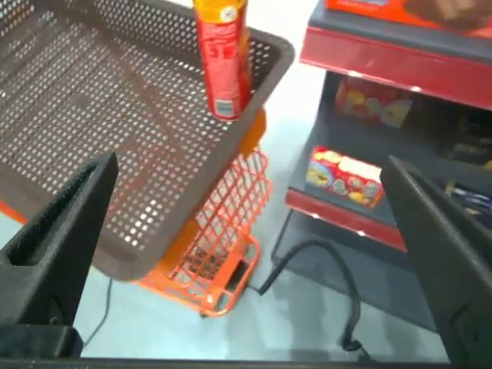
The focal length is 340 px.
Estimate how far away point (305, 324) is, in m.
1.009
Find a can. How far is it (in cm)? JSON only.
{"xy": [220, 8], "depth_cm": 31.5}
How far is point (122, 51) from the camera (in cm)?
56.1
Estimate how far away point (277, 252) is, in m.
1.045
